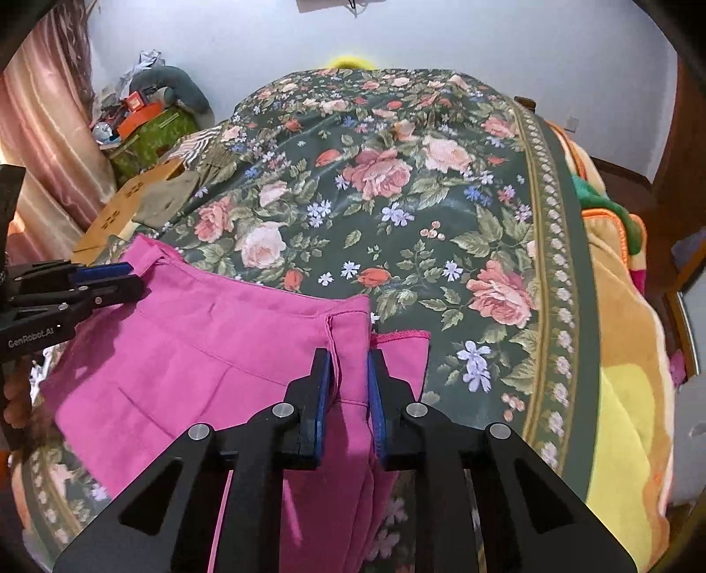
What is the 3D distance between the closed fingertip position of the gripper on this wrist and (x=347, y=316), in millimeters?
29

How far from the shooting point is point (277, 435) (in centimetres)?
6.5

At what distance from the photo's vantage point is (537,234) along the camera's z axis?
18.7 centimetres

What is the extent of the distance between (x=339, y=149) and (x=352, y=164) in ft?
0.137

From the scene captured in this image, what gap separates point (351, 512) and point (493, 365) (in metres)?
0.106

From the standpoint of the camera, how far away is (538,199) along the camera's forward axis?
0.667 feet

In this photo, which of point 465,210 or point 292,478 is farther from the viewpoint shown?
point 465,210

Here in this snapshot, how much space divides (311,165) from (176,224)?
181 millimetres

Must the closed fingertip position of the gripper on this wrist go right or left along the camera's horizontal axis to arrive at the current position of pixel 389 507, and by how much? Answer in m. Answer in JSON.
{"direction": "right", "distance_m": 0.020}

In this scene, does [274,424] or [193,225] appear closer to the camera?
[274,424]

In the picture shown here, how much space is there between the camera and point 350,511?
0.267 ft

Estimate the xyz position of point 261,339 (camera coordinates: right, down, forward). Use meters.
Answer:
(-0.047, 0.027, 0.148)

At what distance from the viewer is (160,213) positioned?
0.421 meters

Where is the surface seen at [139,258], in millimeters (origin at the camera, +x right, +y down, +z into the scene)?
(-185, -30, 192)

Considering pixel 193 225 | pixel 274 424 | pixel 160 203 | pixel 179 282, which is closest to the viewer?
pixel 274 424

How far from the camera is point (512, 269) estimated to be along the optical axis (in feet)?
0.575

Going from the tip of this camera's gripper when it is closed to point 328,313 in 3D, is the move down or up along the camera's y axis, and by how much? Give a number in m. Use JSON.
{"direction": "up", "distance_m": 0.025}

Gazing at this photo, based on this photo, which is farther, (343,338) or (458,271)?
(458,271)

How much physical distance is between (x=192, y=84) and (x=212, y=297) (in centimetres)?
168.2

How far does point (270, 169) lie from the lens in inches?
11.09

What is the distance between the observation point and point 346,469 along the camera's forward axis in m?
0.091

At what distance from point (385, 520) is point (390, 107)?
21.36 inches

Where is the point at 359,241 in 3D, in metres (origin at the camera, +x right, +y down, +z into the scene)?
(0.012, -0.041, 0.217)

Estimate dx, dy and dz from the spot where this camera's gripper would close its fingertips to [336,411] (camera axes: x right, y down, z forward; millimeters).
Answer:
(-5, 14, -22)

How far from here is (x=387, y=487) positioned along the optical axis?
0.093 meters

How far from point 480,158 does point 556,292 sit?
165 mm

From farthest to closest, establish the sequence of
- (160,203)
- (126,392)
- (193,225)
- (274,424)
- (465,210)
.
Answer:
(160,203) > (193,225) > (465,210) > (126,392) > (274,424)
